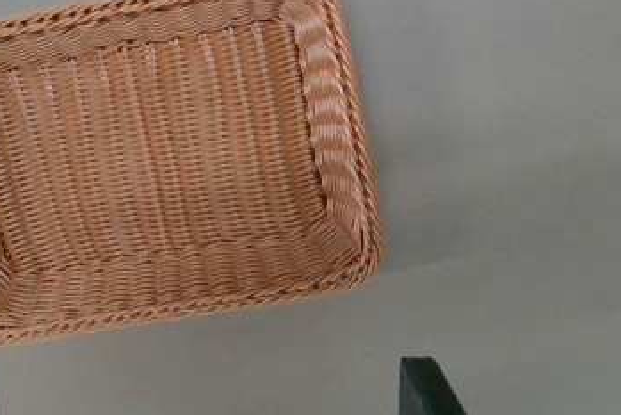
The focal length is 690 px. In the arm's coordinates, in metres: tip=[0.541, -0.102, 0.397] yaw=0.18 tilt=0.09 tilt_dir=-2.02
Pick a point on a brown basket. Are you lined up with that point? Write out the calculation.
Brown basket: pixel (134, 145)
Spot straight below the gripper: (256, 109)
Gap right in the picture: about -0.101 m
Gap up in the picture: about -0.027 m
Picture right, in the arm's axes = (cos(yaw), sin(yaw)) = (cos(0.18), sin(0.18)) = (0.984, 0.179)
Picture up, in the arm's axes = (-sin(yaw), cos(yaw)) = (-0.179, 0.984)
Move = gap right * picture right + gap up * picture up = -0.101 * (0.984, 0.179) + (-0.027) * (-0.179, 0.984) = (-0.095, -0.045) m
Goal = tip + move = (0.541, -0.102) + (-0.095, -0.045) = (0.446, -0.147) m
Distance to move = sqrt((-0.095)^2 + (-0.045)^2) = 0.105 m
Lined up (within 0.02 m)? 0.105 >= 0.02, so no
